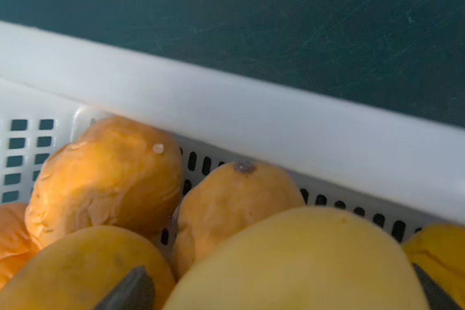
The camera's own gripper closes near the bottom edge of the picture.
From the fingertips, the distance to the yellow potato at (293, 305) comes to 35 millimetres.
